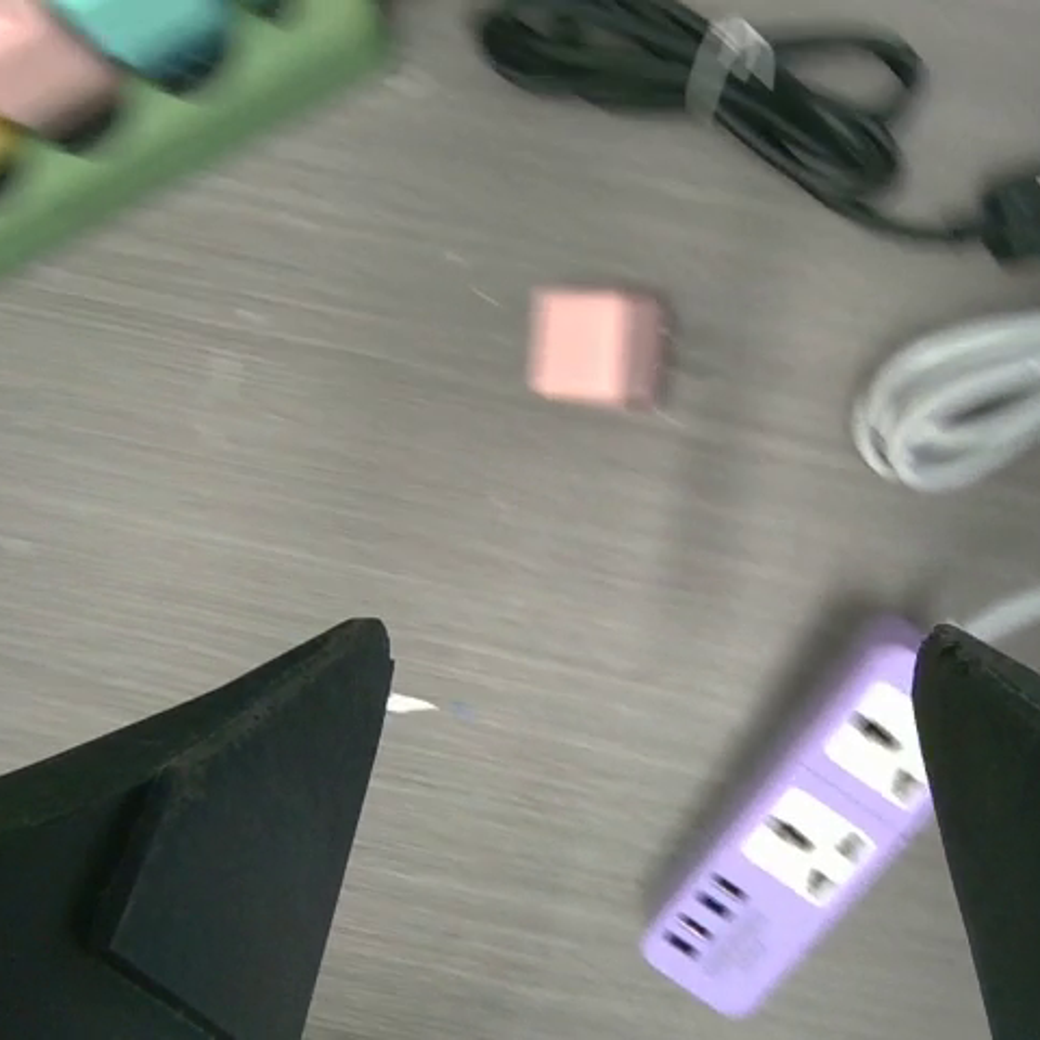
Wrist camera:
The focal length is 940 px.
If the arms must not cross, with one working from the image's left and the other from its right, which object goes to the right arm, the pink plug at (601,330) or the green strip at (306,53)?
the pink plug
In pixel coordinates where y counts downward from the top row, which of the green strip at (306,53) or the pink plug at (601,330) has the larger y value?
the pink plug
Suppose I mirror this picture across its horizontal axis. Would the green strip at (306,53) then appear on the left or right?
left
If the items were numbered upward starting from the bottom of the picture, which of the green strip at (306,53) or the pink plug at (601,330) gets the larger number?
the green strip
